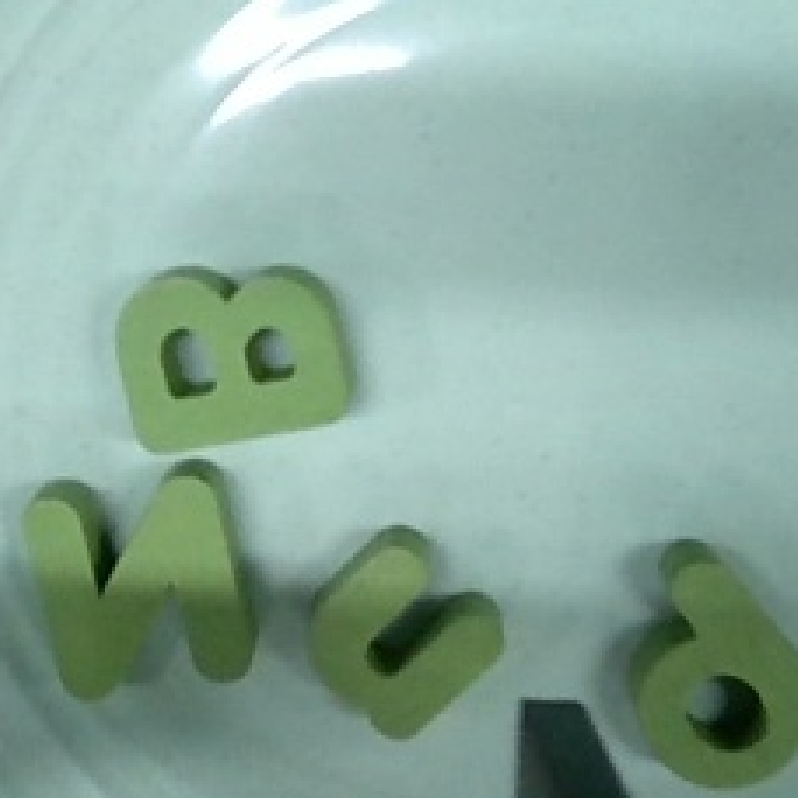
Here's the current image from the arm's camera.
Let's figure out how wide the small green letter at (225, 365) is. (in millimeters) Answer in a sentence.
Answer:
The physical width of the small green letter at (225, 365) comes out to 31 mm.
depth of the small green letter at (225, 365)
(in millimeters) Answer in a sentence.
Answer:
The distance between the camera and the small green letter at (225, 365) comes out to 192 mm.
